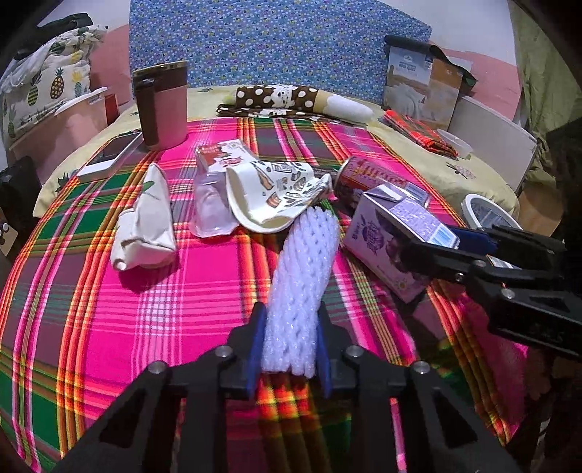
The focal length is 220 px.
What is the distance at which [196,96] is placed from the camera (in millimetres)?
829

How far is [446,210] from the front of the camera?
251 mm

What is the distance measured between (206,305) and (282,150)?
0.785 ft

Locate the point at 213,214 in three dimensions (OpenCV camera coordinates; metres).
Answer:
(-0.057, -0.028, 0.165)

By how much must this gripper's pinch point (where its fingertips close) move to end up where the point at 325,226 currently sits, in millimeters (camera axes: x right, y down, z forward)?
(25, -51, 13)

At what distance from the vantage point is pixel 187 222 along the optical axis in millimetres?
176

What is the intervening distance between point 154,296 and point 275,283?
0.271ft

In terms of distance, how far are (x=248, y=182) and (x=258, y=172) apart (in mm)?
11

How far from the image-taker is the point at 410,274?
13.1 cm

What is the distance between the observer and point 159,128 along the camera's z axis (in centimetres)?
24.1

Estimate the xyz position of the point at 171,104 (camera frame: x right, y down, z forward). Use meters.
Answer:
(-0.159, -0.200, 0.229)

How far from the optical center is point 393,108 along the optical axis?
109.5 centimetres

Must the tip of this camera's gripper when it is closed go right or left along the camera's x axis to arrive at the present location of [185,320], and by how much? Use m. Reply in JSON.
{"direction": "left", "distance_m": 0.061}

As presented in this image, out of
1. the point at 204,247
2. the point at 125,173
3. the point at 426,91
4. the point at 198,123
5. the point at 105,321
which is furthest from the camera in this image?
the point at 426,91

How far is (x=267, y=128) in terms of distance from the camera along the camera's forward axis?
1.131 ft

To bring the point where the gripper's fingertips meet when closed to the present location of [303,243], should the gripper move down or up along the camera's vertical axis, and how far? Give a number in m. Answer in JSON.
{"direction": "up", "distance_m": 0.039}

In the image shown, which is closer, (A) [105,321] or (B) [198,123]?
(A) [105,321]

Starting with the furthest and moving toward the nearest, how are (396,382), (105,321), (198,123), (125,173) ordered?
(198,123) > (125,173) > (105,321) > (396,382)

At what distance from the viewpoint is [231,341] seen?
0.087 metres

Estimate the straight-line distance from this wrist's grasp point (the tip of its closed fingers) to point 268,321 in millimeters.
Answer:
31

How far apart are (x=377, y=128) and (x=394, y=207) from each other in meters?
0.819

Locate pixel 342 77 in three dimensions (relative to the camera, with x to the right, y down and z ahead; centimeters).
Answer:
(33.8, -108.2, 106.3)

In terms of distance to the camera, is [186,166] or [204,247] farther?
[186,166]

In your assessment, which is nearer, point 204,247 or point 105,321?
point 105,321

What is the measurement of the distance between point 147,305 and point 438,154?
1.004 m

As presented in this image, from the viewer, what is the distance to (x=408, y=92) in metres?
0.909

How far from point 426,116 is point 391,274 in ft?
4.249
